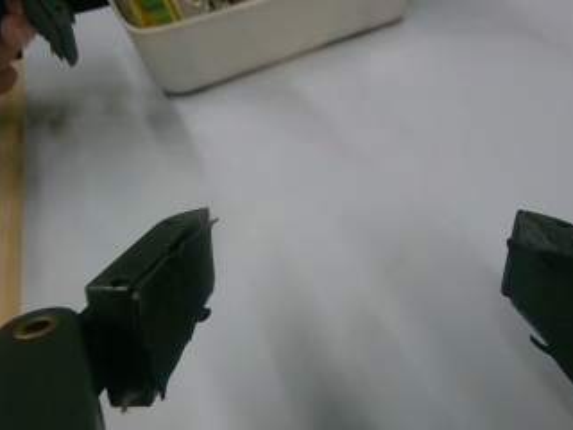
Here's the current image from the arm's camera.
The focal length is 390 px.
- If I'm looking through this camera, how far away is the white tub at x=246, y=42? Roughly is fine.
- 27 centimetres.
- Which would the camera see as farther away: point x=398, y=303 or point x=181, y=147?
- Point x=181, y=147.
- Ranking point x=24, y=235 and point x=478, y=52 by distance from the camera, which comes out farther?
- Point x=478, y=52.
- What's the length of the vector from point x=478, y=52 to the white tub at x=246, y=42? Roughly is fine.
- 17 centimetres.
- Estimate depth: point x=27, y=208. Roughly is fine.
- 23 centimetres.
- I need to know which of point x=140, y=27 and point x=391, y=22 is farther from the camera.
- Point x=391, y=22.
